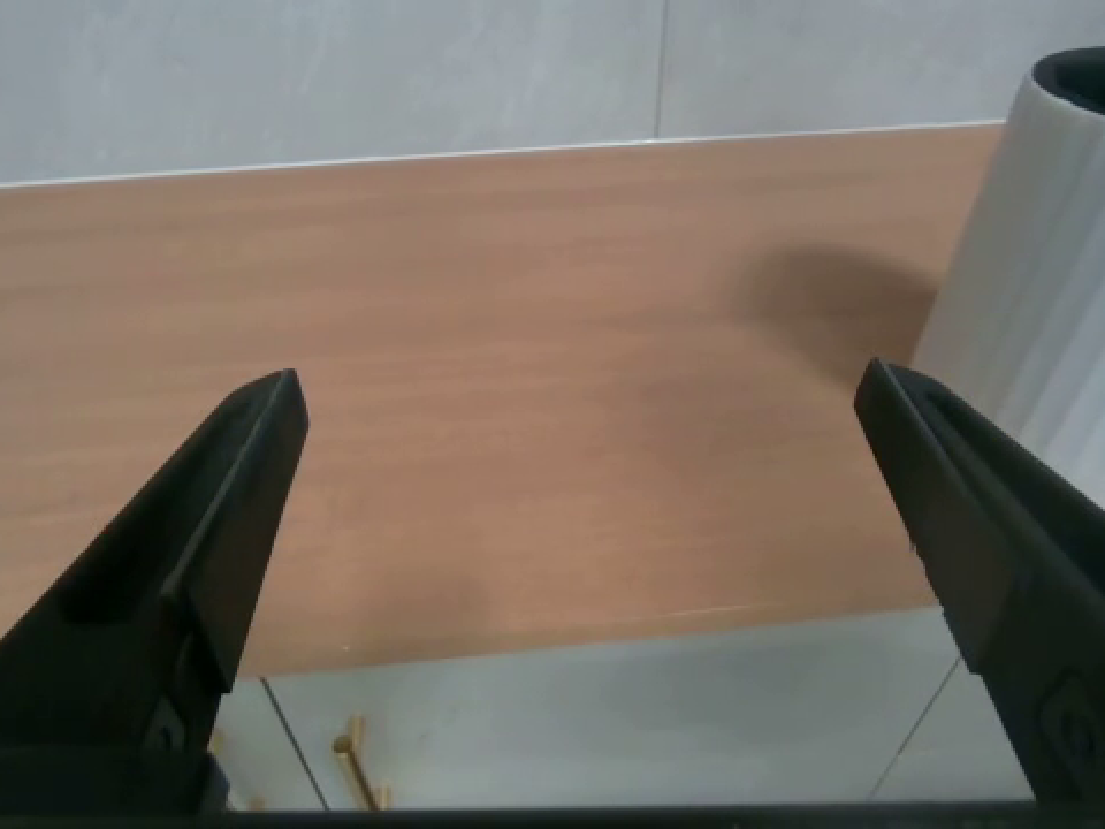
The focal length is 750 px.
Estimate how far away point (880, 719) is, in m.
0.49
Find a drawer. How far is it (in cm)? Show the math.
Location: (758, 715)
Opposite edges: (308, 765), (927, 701)
Apparent size = √((927 − 308)² + (765 − 701)²) = 622 px
Real size ≈ 38.3 cm
Distance = focal length × real size ÷ apparent size = 750 × 38.3 ÷ 622 = 46.2 cm
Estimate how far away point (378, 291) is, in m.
0.59
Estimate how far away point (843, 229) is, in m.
0.67
